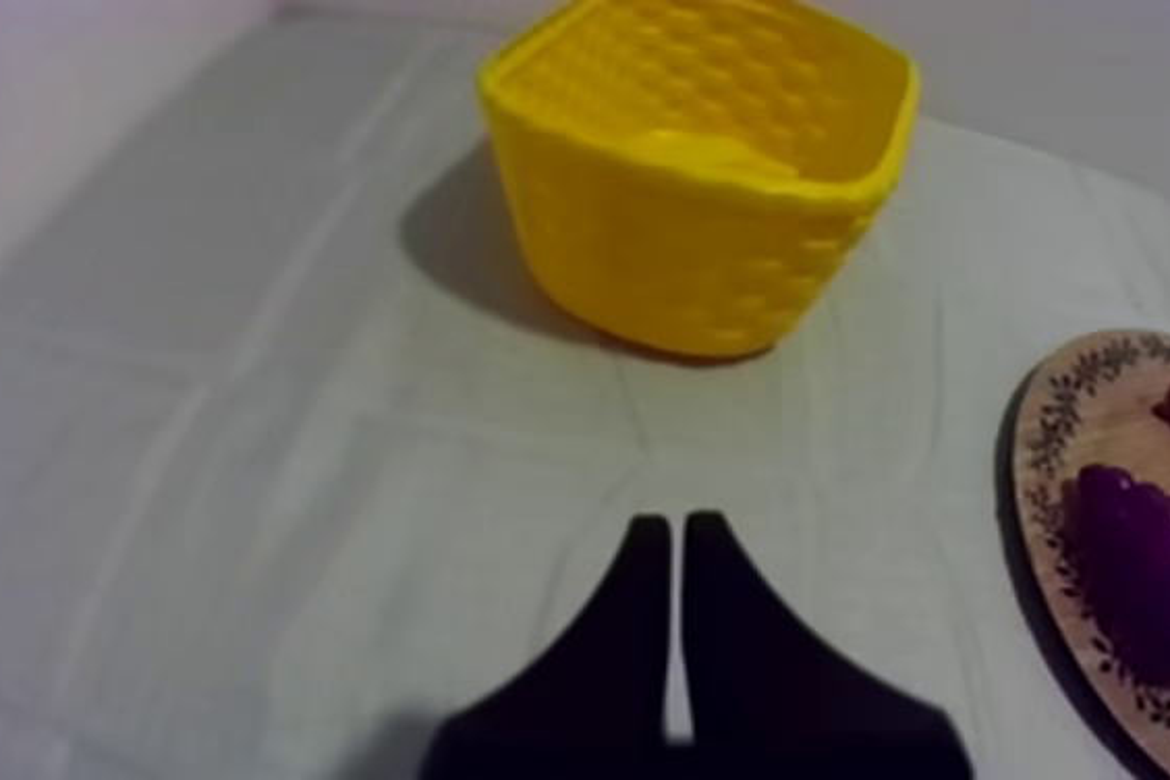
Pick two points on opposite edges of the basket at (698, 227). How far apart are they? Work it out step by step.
Actual span ≈ 17.6 cm
Edges: (500, 180), (897, 180)
Span in pixels = 897 - 500 = 397 px
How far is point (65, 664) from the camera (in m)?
0.23
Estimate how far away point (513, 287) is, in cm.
40.9
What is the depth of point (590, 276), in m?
0.36
